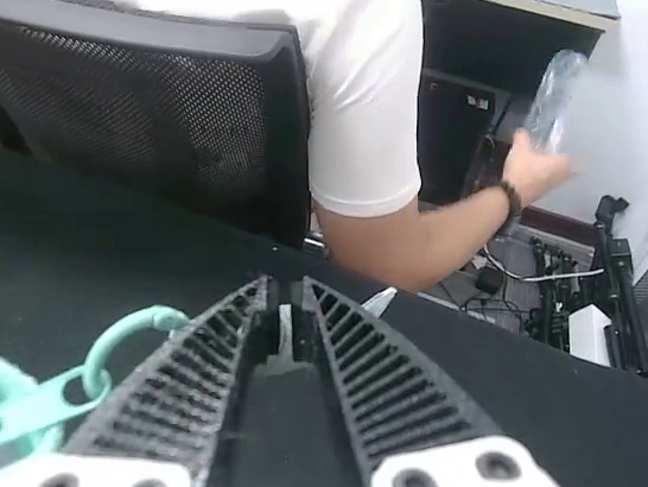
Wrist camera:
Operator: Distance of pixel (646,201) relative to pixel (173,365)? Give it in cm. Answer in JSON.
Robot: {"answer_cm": 157.5}
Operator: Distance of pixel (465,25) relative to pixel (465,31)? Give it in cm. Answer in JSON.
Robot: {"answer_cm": 1.6}
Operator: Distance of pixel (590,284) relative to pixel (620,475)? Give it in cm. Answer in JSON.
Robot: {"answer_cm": 112.1}
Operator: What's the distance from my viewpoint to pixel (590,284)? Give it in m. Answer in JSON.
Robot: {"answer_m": 1.335}
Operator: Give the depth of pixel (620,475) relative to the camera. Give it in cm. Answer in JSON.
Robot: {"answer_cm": 32.5}
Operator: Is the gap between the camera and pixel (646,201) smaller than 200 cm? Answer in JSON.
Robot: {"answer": true}
